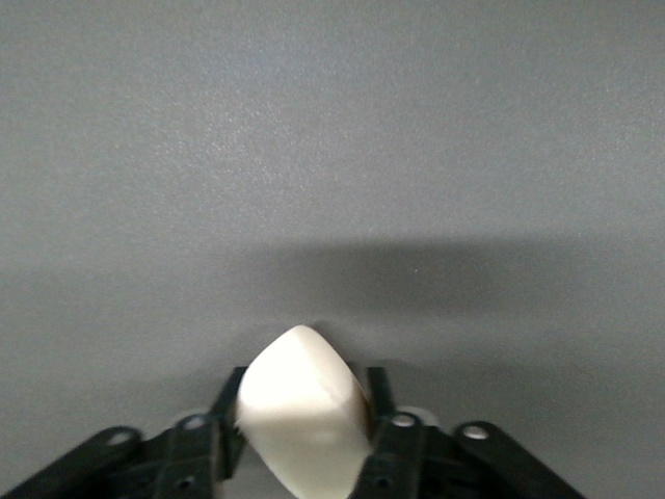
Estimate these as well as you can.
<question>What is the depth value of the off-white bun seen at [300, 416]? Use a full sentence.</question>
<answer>Looking through the camera, the off-white bun seen at [300, 416] is about 13.1 cm away.</answer>
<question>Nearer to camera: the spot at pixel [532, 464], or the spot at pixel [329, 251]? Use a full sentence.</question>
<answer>In this photo, of the spot at pixel [532, 464] and the spot at pixel [329, 251], the one closer to the camera is the spot at pixel [532, 464].</answer>
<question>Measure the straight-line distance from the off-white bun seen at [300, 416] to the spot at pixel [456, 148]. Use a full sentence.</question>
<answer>As the crow flies, the off-white bun seen at [300, 416] to the spot at pixel [456, 148] is 11.5 cm.</answer>
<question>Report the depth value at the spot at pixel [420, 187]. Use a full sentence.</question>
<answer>The camera is separated from the spot at pixel [420, 187] by 16.0 cm.</answer>
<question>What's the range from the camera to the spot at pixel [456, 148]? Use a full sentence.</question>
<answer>Along the camera's viewing axis, the spot at pixel [456, 148] is 15.8 cm out.</answer>
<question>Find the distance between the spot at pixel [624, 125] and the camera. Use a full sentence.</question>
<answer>From the lens, the spot at pixel [624, 125] is about 15.6 cm away.</answer>
